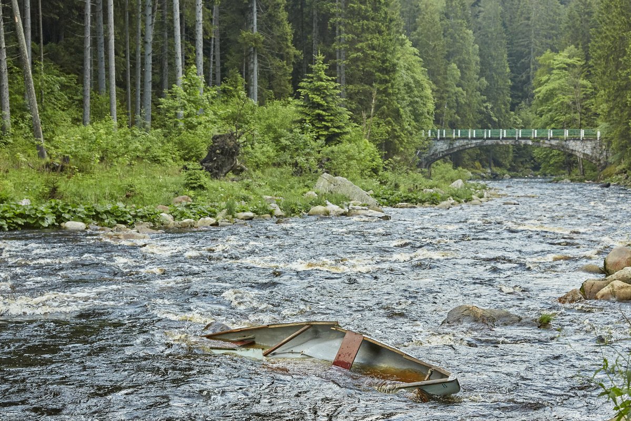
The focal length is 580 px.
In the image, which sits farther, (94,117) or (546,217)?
(94,117)

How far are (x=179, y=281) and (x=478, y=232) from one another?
30.6 feet

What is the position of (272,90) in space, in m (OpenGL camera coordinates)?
(-3.24, 8.96, -43.31)

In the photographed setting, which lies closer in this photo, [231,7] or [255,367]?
[255,367]

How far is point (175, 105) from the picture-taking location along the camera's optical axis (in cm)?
2520

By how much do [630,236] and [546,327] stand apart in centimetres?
907

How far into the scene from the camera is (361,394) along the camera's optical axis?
4.74m

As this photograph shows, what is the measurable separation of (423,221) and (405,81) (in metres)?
32.1

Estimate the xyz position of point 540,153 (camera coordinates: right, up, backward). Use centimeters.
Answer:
(2477, 623, -6400)

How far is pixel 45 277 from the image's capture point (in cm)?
895

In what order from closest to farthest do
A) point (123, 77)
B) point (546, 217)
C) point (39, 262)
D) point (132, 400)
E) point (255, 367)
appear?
point (132, 400) < point (255, 367) < point (39, 262) < point (546, 217) < point (123, 77)

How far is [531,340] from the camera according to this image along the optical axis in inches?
248

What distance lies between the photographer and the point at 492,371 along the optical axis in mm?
5344

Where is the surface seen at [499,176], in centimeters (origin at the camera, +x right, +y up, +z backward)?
(2203, 405, -6944)

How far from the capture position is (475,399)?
15.4ft

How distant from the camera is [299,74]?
5166cm

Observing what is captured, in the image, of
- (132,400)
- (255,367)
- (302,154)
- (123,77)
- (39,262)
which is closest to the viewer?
(132,400)

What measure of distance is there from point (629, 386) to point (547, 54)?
258 ft

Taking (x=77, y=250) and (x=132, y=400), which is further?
(x=77, y=250)

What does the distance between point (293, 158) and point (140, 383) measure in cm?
2163

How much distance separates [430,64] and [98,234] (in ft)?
197

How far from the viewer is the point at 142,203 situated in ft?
55.2

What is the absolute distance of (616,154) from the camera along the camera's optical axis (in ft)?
146
